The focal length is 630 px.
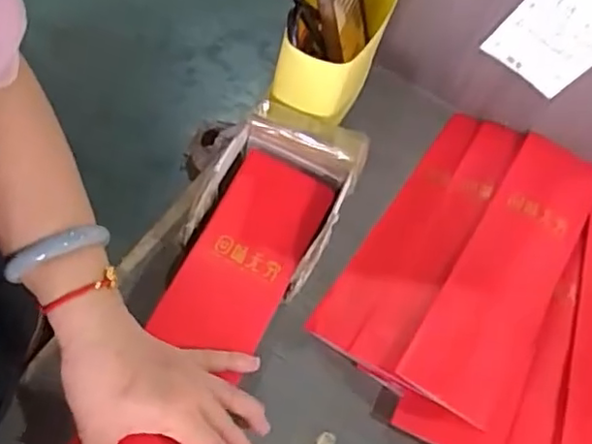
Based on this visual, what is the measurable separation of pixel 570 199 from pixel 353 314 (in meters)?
0.214

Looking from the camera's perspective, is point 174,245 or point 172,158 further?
point 172,158

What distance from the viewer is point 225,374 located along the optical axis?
42.9cm

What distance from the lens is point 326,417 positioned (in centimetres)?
46.8

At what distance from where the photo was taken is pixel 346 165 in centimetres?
51.0

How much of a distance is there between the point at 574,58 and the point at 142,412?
1.425 feet

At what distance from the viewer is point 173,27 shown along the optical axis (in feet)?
5.482

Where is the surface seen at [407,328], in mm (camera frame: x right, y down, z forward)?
(83, 81, 486)

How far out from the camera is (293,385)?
47.3 centimetres

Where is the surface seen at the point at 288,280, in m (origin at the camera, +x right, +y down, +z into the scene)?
(-0.007, 0.045, 0.480)

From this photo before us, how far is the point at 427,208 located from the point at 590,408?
19.7cm

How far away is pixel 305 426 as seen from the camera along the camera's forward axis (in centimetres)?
46.1

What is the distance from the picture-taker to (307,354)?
487 millimetres

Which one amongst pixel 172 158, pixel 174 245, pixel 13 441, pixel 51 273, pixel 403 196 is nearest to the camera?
pixel 51 273

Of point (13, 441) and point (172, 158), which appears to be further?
point (172, 158)

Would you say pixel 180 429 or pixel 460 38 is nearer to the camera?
pixel 180 429

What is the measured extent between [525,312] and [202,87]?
3.404 feet

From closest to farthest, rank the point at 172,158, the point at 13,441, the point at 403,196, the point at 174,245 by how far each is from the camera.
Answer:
the point at 13,441 → the point at 174,245 → the point at 403,196 → the point at 172,158

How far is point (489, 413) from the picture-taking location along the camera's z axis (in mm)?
468

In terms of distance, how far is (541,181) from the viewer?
0.565 metres

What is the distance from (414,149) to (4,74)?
15.13 inches

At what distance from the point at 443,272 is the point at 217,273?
18.2 cm

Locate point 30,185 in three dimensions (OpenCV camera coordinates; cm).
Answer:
(-16.4, -2.2, 37.3)
